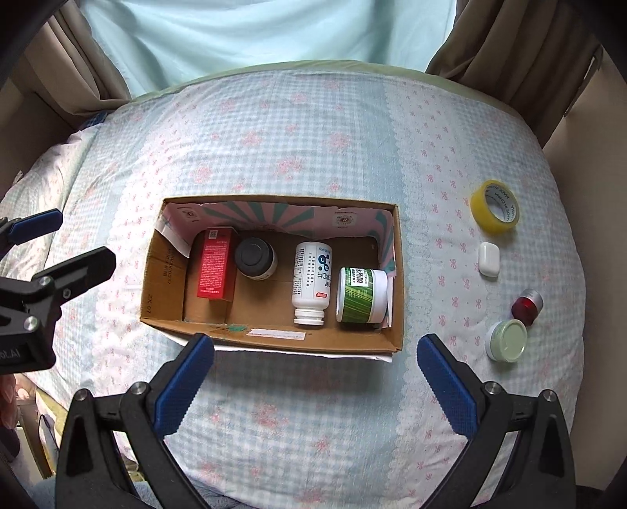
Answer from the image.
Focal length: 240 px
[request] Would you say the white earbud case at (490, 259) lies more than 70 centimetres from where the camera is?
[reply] No.
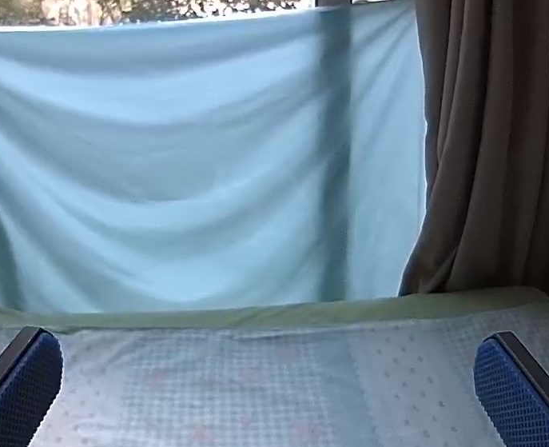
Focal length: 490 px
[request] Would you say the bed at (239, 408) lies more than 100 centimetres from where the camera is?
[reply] No.
